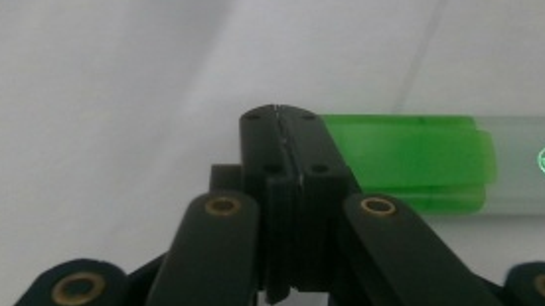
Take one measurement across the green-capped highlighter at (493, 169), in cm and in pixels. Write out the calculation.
Actual size: about 2.5 cm
Endpoints: (493, 212), (494, 117)
Size in pixels = sqrt((494 - 493)^2 + (212 - 117)^2) = 95 px
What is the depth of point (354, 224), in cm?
7.6
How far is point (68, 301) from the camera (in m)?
0.061
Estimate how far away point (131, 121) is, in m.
0.112
